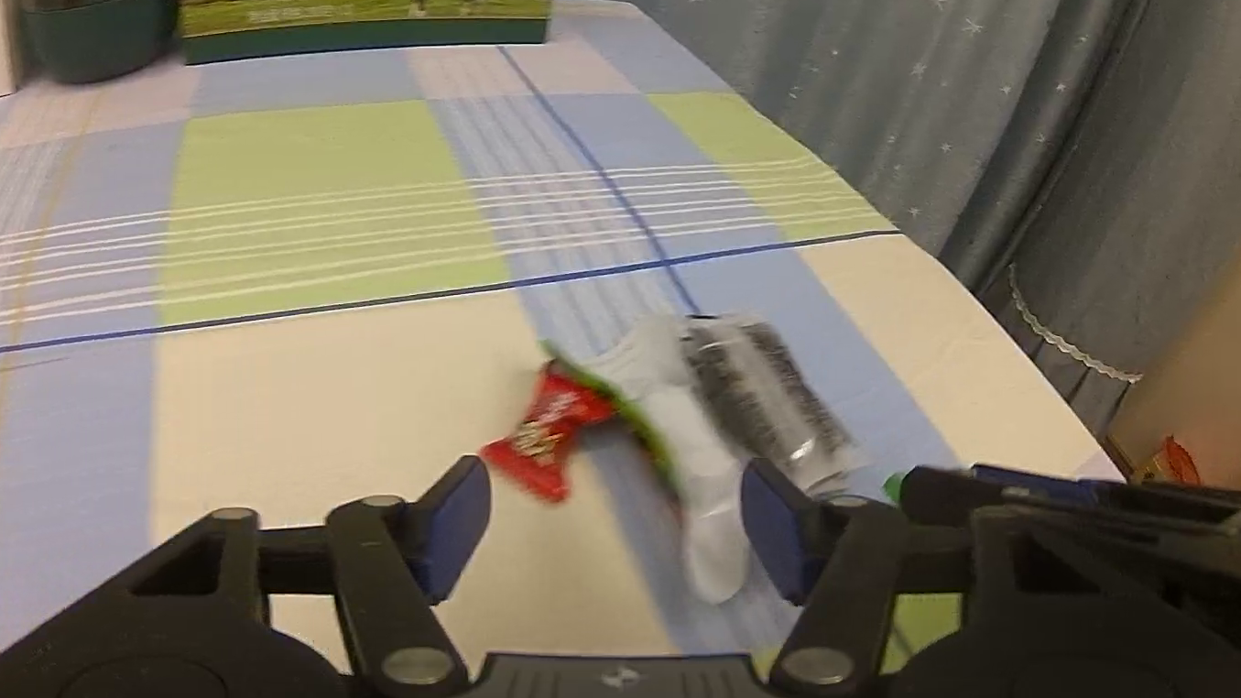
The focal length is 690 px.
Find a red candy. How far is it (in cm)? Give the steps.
Location: (537, 453)
Endpoints: (517, 482), (585, 386)
Apparent size = sqrt((585 - 517)^2 + (482 - 386)^2) = 118 px
Real size ≈ 3.8 cm
Distance = focal length * real size / apparent size = 690 * 3.8 / 118 = 22.2 cm
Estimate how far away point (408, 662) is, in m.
0.060
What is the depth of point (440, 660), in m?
0.061
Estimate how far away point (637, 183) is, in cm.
36.3
